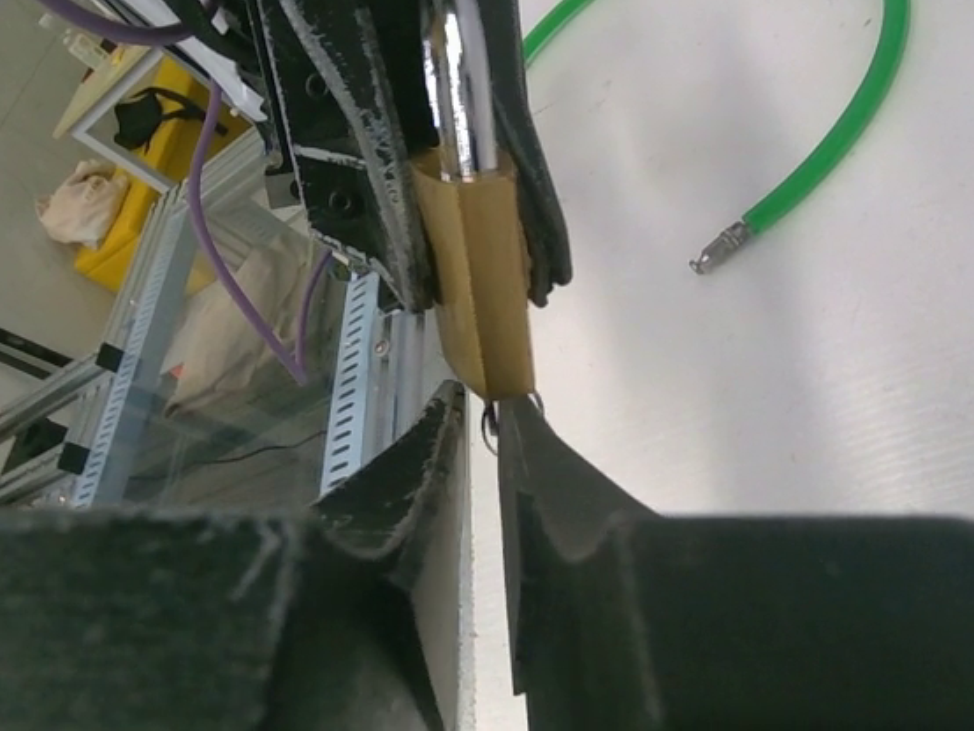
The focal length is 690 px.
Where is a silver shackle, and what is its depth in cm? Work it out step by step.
Position in the image: (456, 58)
Endpoints: (426, 74), (489, 66)
Apparent size = √((489 - 426)² + (74 - 66)²) = 64 px
Real size ≈ 1.1 cm
Depth = focal length × real size / apparent size = 690 × 1.1 / 64 = 11.9 cm
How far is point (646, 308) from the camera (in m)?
0.365
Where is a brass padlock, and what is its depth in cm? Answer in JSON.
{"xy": [463, 178], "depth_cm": 10.9}
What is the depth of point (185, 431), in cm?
71.3
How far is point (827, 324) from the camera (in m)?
0.300
